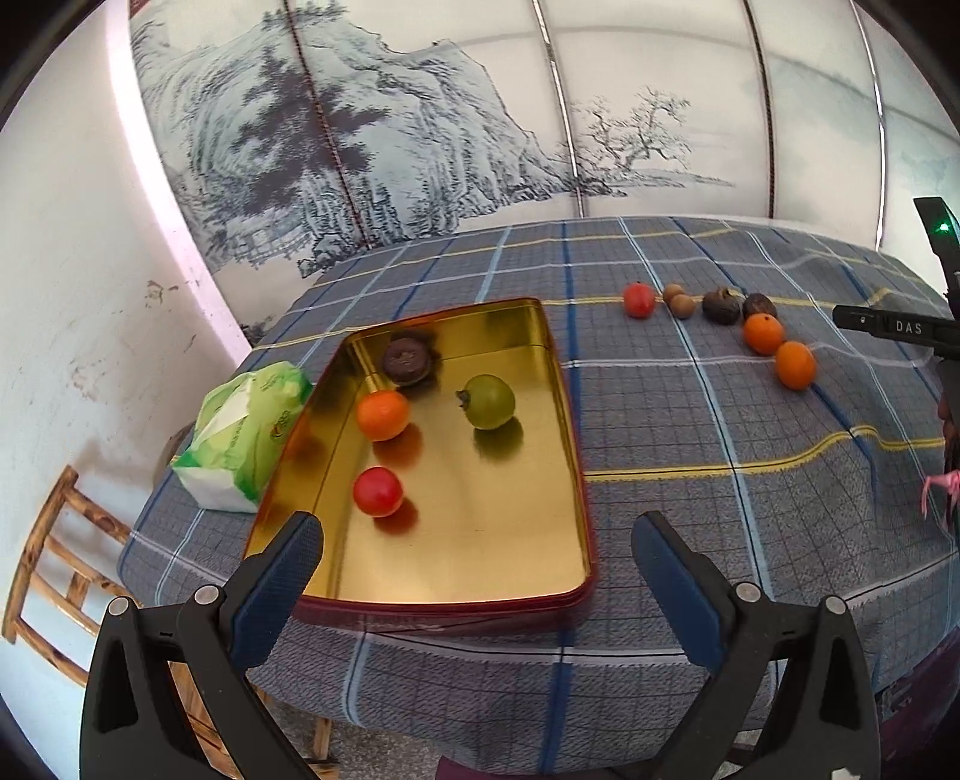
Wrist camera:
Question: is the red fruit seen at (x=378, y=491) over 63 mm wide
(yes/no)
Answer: No

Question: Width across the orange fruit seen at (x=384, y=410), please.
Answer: 3.8 cm

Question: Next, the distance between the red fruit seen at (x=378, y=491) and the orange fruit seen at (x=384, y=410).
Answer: 6.6 cm

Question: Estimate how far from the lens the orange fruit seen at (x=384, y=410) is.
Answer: 24.9 cm

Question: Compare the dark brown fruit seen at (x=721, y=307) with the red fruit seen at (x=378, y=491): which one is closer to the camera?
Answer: The red fruit

